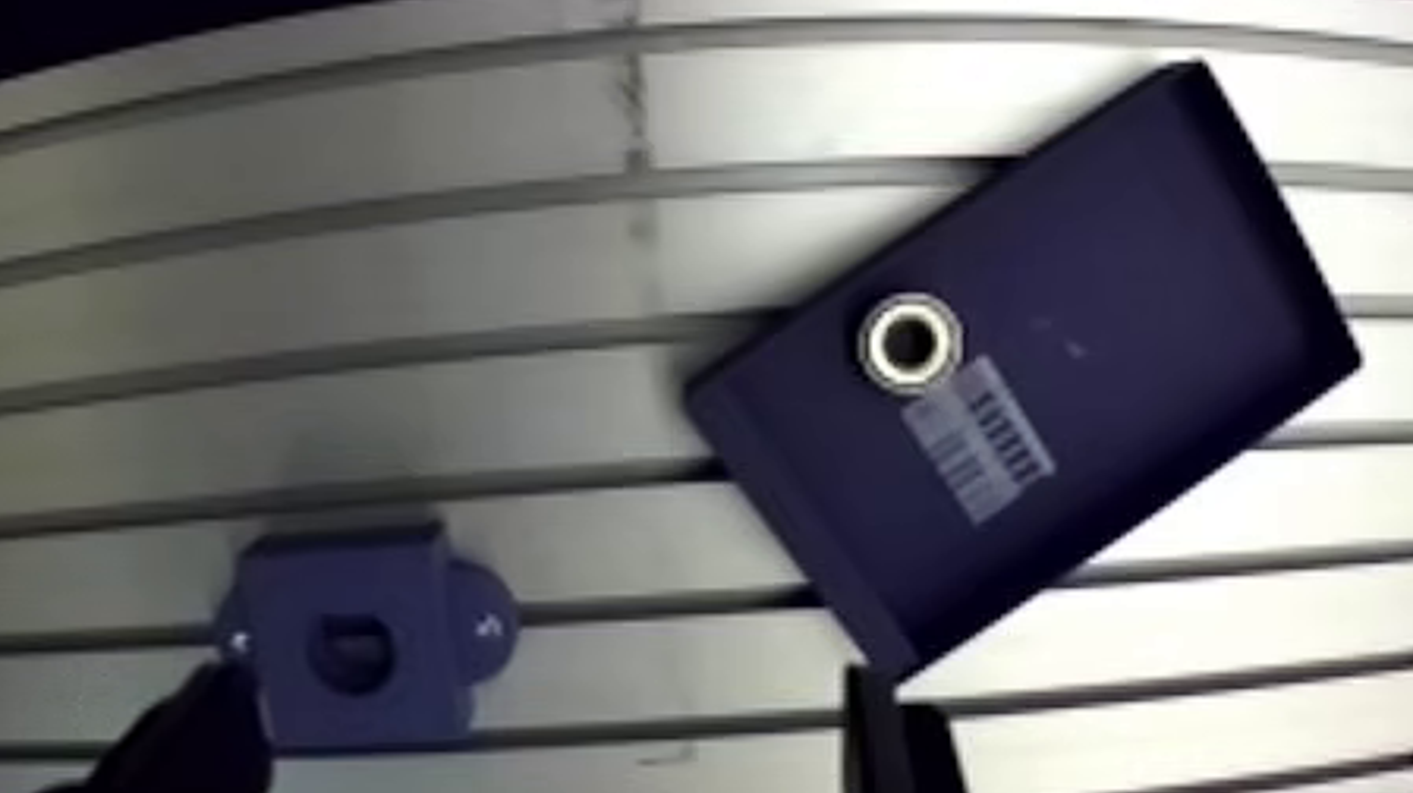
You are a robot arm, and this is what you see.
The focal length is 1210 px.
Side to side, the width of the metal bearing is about 3 centimetres.
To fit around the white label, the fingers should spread 4 centimetres.
